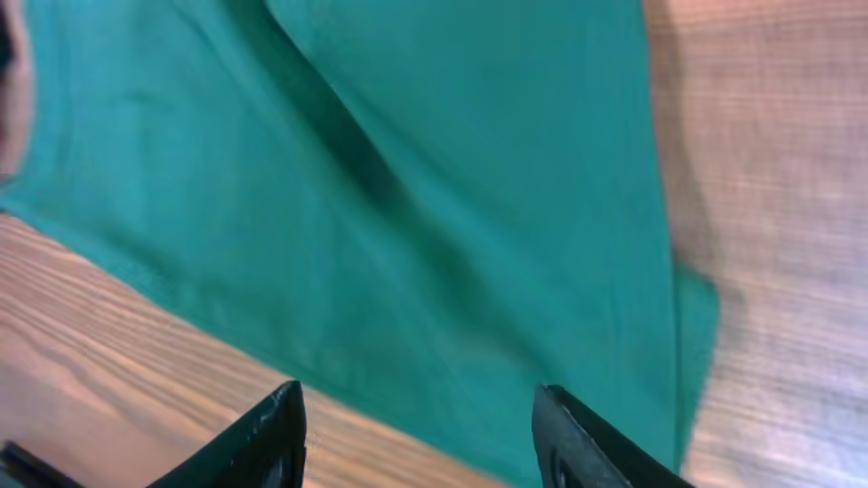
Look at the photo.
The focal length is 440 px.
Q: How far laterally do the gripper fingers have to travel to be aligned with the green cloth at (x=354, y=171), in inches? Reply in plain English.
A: Lining my fingers up with the green cloth at (x=354, y=171) takes a sideways move of 1.5 inches left.
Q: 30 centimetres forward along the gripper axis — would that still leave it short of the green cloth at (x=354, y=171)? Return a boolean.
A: False
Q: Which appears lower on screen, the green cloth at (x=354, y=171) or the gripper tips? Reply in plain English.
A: The gripper tips are lower in the shot.
